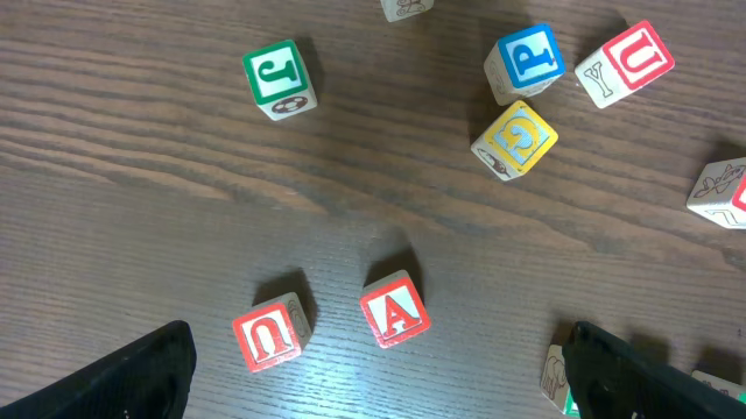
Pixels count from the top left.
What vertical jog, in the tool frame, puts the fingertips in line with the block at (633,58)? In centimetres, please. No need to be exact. It's 6 centimetres up.
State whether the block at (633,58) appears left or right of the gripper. Right, I think.
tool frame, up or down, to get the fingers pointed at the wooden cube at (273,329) Move down.
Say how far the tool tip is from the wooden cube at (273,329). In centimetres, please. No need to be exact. About 12 centimetres from the wooden cube at (273,329).
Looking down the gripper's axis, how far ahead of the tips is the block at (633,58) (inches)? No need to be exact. Something like 6 inches.
